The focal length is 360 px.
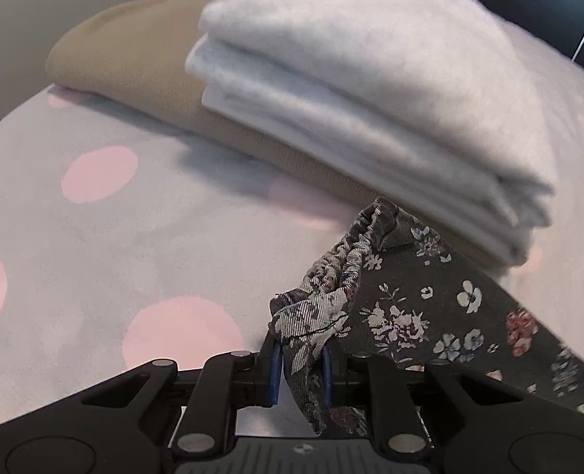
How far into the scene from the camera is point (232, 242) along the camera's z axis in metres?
0.24

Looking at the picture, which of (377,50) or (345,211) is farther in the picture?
(345,211)

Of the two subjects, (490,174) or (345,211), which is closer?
(490,174)

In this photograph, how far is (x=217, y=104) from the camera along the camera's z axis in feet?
0.84

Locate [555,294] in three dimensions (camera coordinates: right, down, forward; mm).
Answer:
(228, 47, 248)

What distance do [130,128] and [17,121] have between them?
0.17 metres

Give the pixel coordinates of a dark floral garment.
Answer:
[421, 307]

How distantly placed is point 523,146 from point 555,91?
63.5 centimetres

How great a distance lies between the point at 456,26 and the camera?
0.21 m

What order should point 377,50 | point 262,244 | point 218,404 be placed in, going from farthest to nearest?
1. point 262,244
2. point 377,50
3. point 218,404

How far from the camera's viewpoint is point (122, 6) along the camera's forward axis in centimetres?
35.8

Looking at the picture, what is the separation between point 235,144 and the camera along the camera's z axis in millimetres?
282

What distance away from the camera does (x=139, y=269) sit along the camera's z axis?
0.23 m

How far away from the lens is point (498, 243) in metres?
0.22

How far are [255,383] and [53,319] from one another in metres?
0.18

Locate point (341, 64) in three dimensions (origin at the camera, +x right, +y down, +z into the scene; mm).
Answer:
(27, -96, 182)

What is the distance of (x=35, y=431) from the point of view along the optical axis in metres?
0.05

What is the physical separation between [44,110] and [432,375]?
0.44m

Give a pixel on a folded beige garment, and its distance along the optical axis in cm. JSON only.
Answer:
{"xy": [132, 57], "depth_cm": 29.3}
